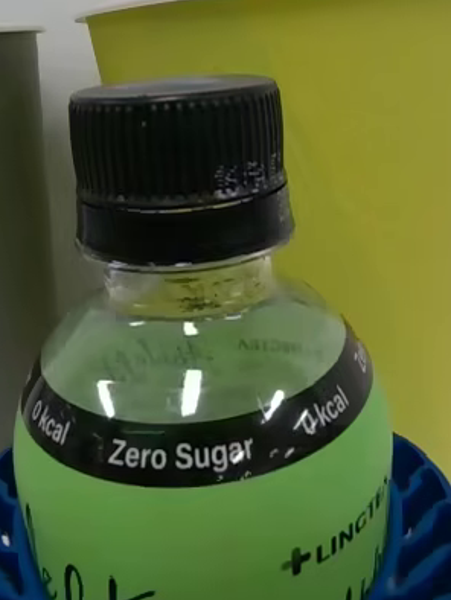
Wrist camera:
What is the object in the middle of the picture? A bottle
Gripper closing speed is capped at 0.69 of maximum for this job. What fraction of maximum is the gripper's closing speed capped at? 0.69 of maximum
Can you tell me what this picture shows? A close-up of the top of a clear-labelled bottle with a black cap and green contents or wrap, sitting in front of a yellow-green surface with something blue around its lower part.
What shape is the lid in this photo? A short, ridged cylinder
which one is more distant pixel (x=322, y=375) or the point at (x=435, y=204) The point at (x=435, y=204).
